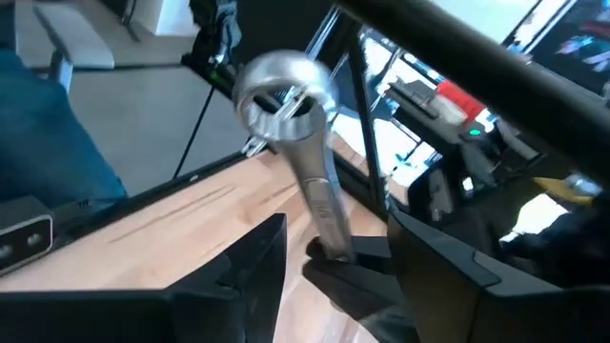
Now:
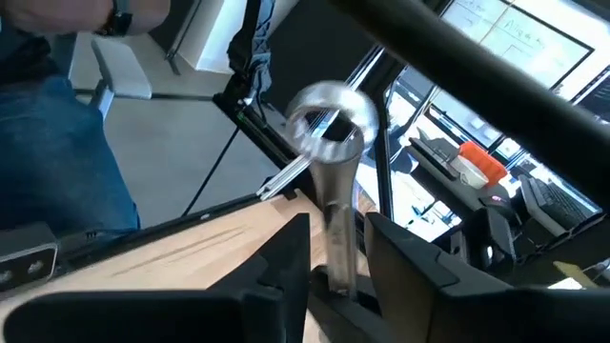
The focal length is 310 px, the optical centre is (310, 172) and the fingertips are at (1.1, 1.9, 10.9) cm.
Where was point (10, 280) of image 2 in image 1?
[12, 254]
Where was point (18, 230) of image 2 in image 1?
[8, 202]
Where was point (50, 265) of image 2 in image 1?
[49, 237]
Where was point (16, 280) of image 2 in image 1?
[17, 254]
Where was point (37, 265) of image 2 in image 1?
[35, 238]
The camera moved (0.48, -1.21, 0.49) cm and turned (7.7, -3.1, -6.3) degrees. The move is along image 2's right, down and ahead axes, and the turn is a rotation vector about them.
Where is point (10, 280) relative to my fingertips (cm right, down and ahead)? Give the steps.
Match in image 1: (12, 254)
Lens distortion: small
Corrected for the turn = (12, 254) rotated by (-7.7, 3.1, 6.3) degrees = (23, 262)
Parallax in y = 262 - 280 = -18 px
Pixels from centre = 262 - 172 = 90 px
Depth = (focal length × move down - pixels from centre × move ahead) / parallax = (310 × (-1.21) - 90 × 0.49) / (-18) = (-375.1 - 44.1) / (-18) = -419.2 / (-18) = 23.3 cm
Right of the camera ≈ -22.7 cm
Down from the camera ≈ 8.2 cm
Offset = (right, down, depth) - fingertips = (-22.7, 8.2, 23.3) - (1.1, 1.9, 10.9) = (-23.8, 6.3, 12.4) cm
Between the fingers? no
